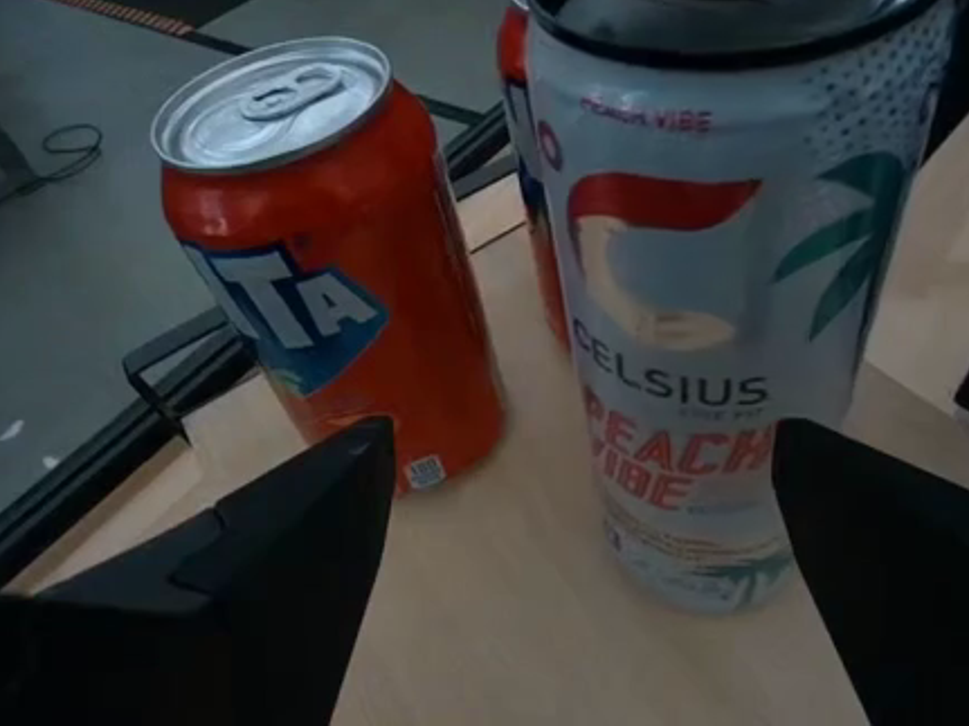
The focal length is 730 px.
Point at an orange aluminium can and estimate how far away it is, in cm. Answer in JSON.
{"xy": [306, 185], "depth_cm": 14.9}
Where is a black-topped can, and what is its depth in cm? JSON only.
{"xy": [740, 37], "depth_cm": 8.9}
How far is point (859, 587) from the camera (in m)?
0.084
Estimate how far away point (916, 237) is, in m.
0.479
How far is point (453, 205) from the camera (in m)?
0.182
